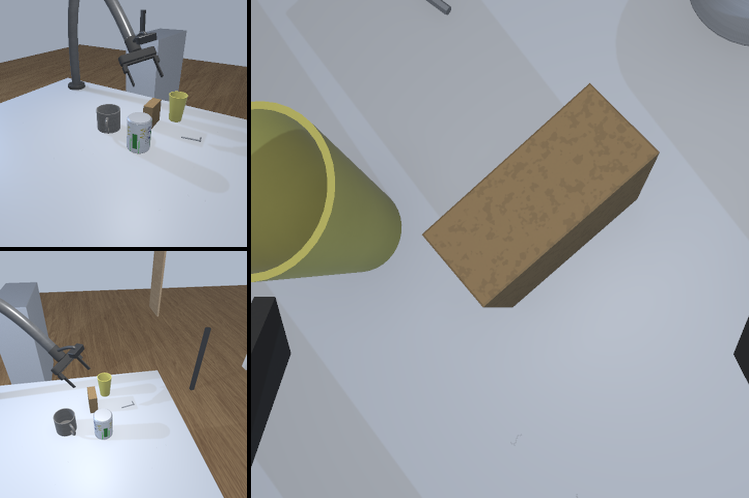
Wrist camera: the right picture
[INFO] 3D dist the cup @ [276, 201] to the box @ [544, 201]: 13.7 centimetres
[INFO] depth at the cup @ [276, 201]: 26.2 centimetres
[INFO] depth reading for the box @ [544, 201]: 20.1 centimetres
[INFO] point [401, 41]/point [335, 251] farther from lens: point [401, 41]
[INFO] depth reading for point [517, 461]: 27.9 centimetres
[INFO] point [407, 150] z distance from camera: 30.4 centimetres
[INFO] distance from camera to point [535, 49]: 29.9 centimetres
